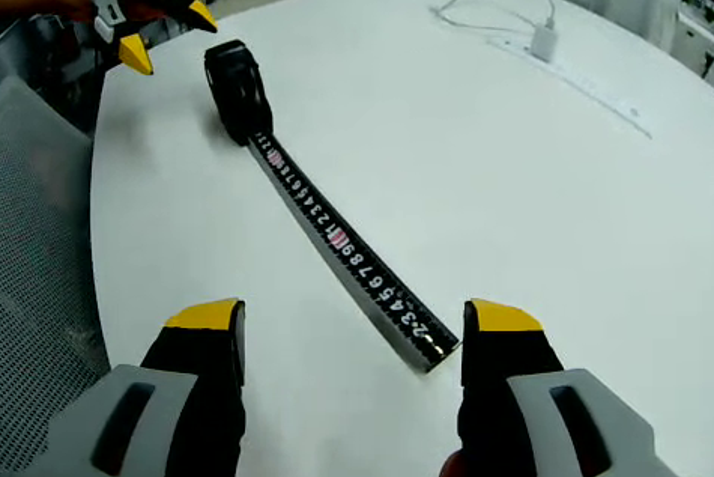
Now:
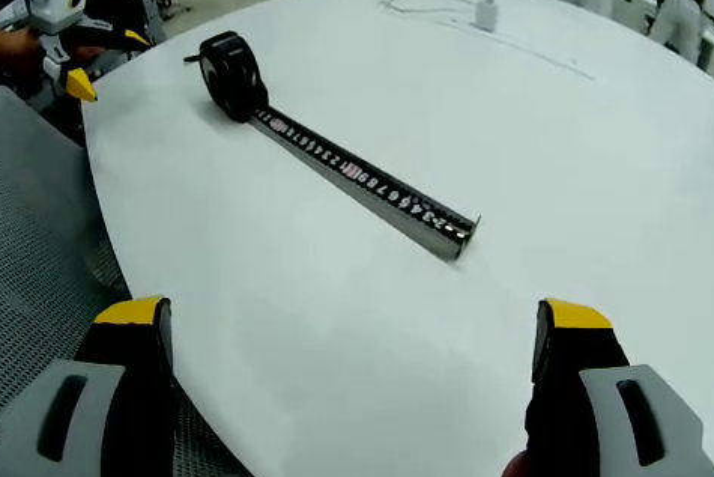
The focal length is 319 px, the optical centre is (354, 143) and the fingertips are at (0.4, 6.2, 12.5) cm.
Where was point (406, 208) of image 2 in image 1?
[386, 302]
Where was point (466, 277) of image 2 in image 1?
[432, 395]
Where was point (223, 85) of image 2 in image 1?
[223, 102]
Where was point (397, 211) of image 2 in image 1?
[374, 303]
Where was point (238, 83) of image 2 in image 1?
[236, 102]
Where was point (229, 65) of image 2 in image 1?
[230, 81]
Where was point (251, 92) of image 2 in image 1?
[254, 112]
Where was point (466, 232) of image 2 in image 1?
[446, 347]
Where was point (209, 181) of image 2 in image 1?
[191, 212]
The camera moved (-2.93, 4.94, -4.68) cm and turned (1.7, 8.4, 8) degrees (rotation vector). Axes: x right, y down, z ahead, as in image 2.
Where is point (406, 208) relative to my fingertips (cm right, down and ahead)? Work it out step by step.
Match in image 1: (386, 302)
Lens distortion: too large to triangulate
Depth: about 21.5 cm
Right of the camera: about 3.6 cm
Down from the camera: about 4.5 cm
From the fingertips = (right, down, depth) - fingertips = (3.6, 4.5, 21.5) - (0.4, 6.2, 12.5) = (3.2, -1.7, 9.0) cm
Between the fingers? no
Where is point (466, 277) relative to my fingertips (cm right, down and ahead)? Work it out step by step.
Match in image 1: (432, 395)
Lens distortion: too large to triangulate
Depth: about 18.0 cm
Right of the camera: about 7.1 cm
Down from the camera: about 8.4 cm
From the fingertips = (right, down, depth) - fingertips = (7.1, 8.4, 18.0) - (0.4, 6.2, 12.5) = (6.7, 2.2, 5.5) cm
Between the fingers? no
